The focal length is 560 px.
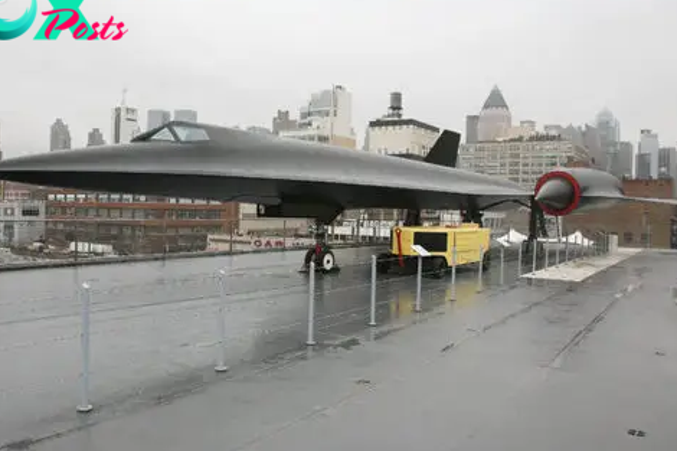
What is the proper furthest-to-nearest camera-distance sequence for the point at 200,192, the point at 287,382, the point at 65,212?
1. the point at 65,212
2. the point at 200,192
3. the point at 287,382

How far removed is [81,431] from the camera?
144 inches

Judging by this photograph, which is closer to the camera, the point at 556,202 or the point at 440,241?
the point at 440,241

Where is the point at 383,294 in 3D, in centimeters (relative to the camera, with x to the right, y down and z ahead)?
(81, 125, 1014)

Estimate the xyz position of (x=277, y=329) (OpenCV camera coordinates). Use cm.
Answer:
(-77, 131, 700)

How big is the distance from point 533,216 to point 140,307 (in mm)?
15914

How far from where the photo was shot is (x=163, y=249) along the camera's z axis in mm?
15803

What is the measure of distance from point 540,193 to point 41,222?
14109 mm

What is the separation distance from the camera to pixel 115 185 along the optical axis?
340 inches

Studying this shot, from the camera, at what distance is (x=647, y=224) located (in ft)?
166

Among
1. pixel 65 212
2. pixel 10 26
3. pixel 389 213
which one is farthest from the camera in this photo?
pixel 389 213

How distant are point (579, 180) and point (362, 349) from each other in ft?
46.2

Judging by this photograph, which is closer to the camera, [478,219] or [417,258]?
[417,258]

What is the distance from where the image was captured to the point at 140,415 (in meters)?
3.98

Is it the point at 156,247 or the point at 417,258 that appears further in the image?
the point at 156,247

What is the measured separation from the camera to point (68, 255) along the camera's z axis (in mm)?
13451

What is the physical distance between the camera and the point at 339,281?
1171 centimetres

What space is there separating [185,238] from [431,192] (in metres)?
19.0

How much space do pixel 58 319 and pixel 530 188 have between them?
69.6 feet

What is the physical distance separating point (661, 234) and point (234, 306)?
170 feet

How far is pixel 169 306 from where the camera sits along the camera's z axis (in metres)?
8.30

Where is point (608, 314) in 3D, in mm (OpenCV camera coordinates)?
(4216, 1397, 8948)

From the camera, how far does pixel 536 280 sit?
43.1 feet
